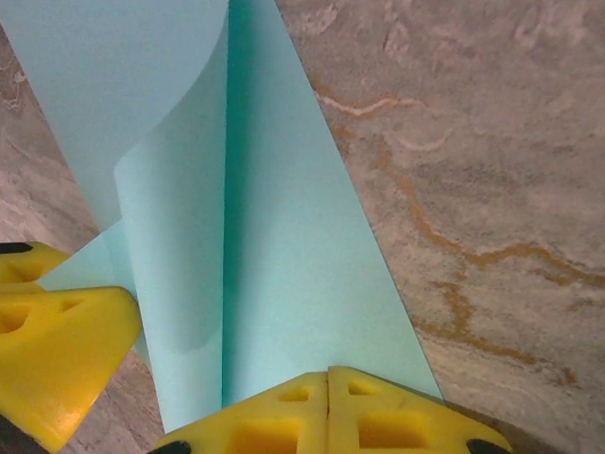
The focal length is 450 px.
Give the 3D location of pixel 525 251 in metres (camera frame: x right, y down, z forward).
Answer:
(0.030, 0.003, 0.059)

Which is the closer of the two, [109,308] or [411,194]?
[411,194]

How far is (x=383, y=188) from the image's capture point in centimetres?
7.2

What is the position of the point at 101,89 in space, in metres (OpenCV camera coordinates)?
(-0.054, -0.037, 0.121)

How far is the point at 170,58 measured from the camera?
0.317ft

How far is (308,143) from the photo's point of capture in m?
0.078

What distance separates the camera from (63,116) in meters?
0.142

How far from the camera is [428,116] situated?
0.206 ft

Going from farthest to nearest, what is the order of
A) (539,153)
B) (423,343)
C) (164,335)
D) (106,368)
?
(106,368) → (164,335) → (423,343) → (539,153)

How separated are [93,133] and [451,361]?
4.53 inches

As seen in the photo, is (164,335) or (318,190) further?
(164,335)

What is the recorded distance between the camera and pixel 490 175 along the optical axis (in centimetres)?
6.0

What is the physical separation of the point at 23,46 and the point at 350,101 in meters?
0.129

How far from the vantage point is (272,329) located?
0.100 m

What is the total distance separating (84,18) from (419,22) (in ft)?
0.312

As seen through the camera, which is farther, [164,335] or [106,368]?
[106,368]

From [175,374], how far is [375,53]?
0.086 m

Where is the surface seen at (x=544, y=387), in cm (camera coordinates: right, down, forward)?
(3.5, 2.3, 6.3)

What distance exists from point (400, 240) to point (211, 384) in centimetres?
6.9

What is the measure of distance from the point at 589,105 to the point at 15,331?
0.123m

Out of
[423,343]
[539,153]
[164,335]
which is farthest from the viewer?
[164,335]

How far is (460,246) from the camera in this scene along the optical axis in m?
0.066

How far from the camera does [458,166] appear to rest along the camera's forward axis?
0.062 m
